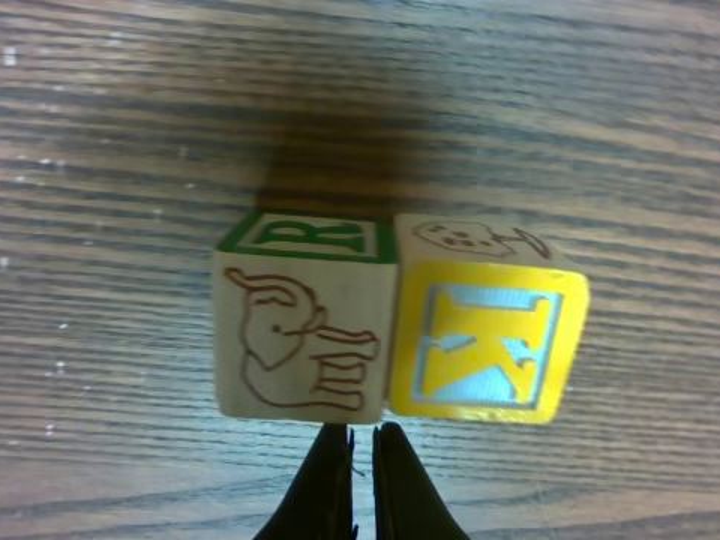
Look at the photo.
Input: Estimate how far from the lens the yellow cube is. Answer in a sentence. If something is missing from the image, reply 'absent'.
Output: From the viewpoint of this photo, the yellow cube is 8.0 centimeters away.
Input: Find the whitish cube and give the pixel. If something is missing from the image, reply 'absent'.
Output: column 305, row 333
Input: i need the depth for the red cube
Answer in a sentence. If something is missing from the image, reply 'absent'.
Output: absent
